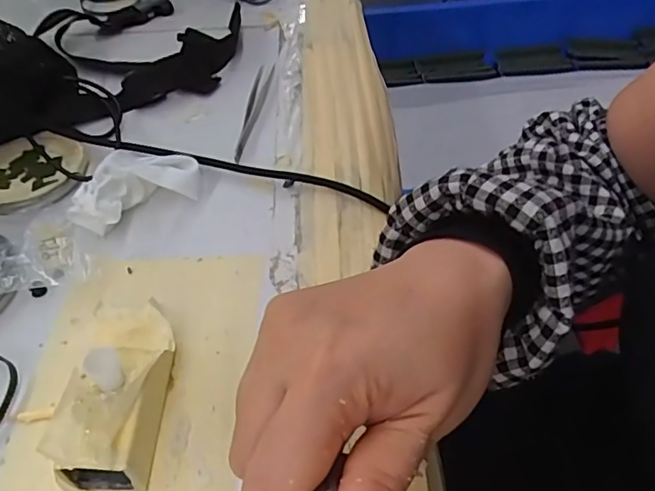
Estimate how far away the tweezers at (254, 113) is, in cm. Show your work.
Edge pixels: (273, 63), (238, 163)
Real span across the line of sight ≈ 8.2 cm
Span in the image = √((273 - 238)² + (163 - 63)²) = 106 px
Focal length ≈ 560 px
Distance = focal length · real span / span in the image = 560 · 8.2 / 106 = 43.3 cm
